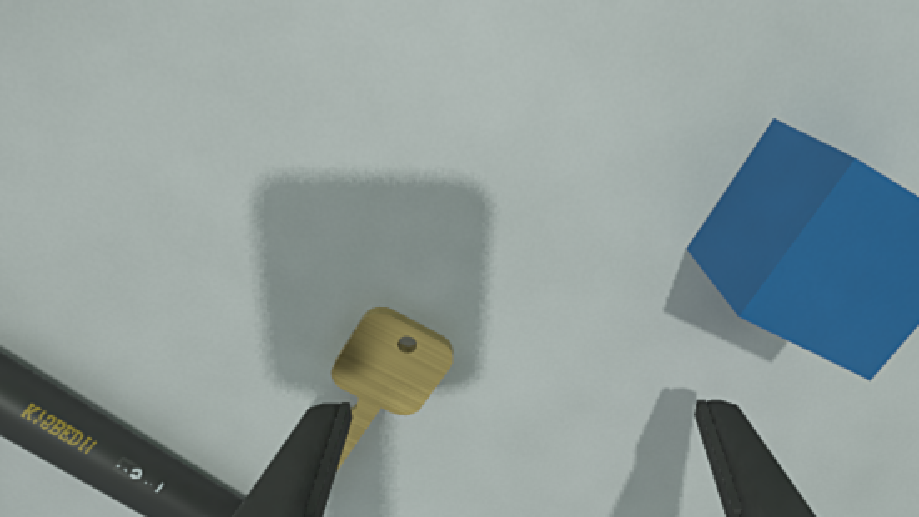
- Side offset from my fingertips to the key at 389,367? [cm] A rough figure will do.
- 3 cm to the left.
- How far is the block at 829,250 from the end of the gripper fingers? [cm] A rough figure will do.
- ~6 cm.
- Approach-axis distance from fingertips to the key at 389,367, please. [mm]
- ~9 mm.
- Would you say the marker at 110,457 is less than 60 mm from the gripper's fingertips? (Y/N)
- N.
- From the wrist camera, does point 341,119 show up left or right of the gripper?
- Left.
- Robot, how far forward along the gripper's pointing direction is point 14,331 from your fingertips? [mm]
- ~8 mm.
